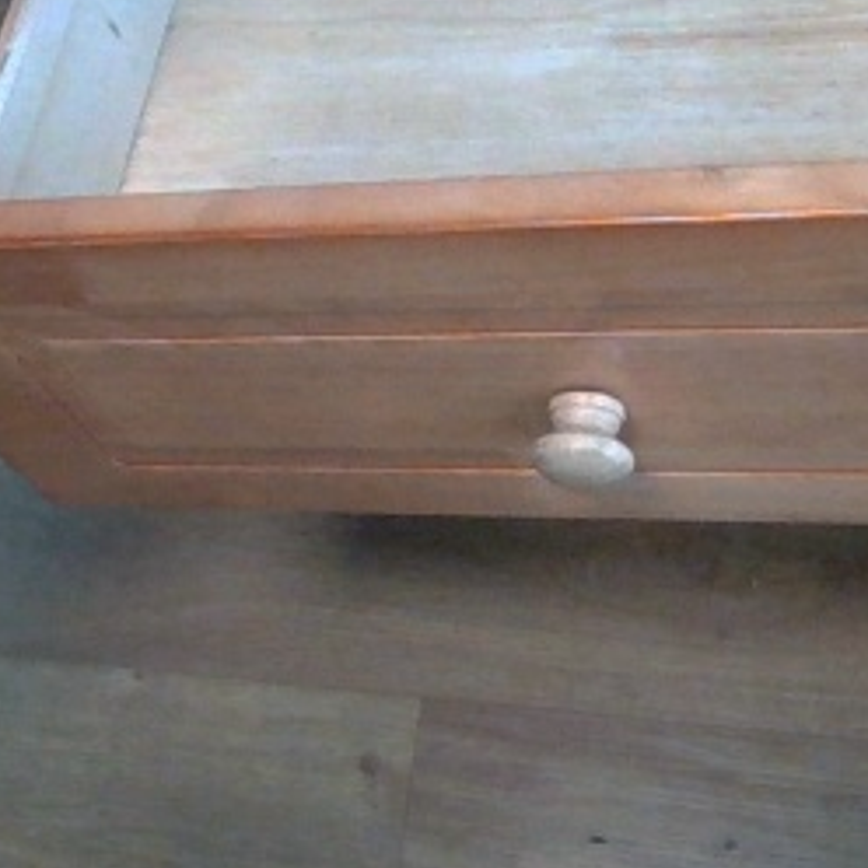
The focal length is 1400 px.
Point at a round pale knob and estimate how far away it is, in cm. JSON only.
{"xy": [582, 453], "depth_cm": 32.5}
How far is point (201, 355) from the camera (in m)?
0.349
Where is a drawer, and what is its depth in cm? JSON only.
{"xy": [855, 61], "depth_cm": 41.3}
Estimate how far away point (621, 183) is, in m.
0.279
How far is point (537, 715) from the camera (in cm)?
64.8
